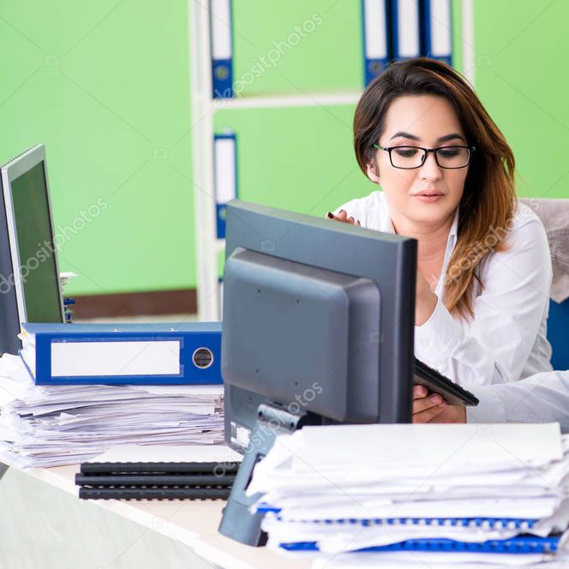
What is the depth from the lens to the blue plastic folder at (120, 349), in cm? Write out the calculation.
Edge pixels: (20, 353), (221, 353)
Physical size across the view ≈ 30.4 cm
Apparent size = 221 - 20 = 201 px
Focal length ≈ 2050 px
Depth = focal length * physical size / apparent size = 2050 * 30.4 / 201 = 310.0 cm
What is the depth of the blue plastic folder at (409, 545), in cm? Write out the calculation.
Edge pixels: (279, 545), (558, 543)
Physical size across the view ≈ 25.2 cm
Apparent size = sqrt((558 - 279)^2 + (545 - 543)^2) = 279 px
Depth = focal length * physical size / apparent size = 2050 * 25.2 / 279 = 185.2 cm
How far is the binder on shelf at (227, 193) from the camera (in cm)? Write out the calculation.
Edge pixels: (222, 134), (224, 238)
Physical size across the view ≈ 33.4 cm
Apparent size = sqrt((224 - 222)^2 + (238 - 134)^2) = 104 px
Depth = focal length * physical size / apparent size = 2050 * 33.4 / 104 = 658.4 cm
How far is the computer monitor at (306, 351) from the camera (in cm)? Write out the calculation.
Edge pixels: (267, 206), (256, 546)
Physical size across the view ≈ 39.3 cm
Apparent size = sqrt((267 - 256)^2 + (546 - 206)^2) = 340 px
Depth = focal length * physical size / apparent size = 2050 * 39.3 / 340 = 237.0 cm
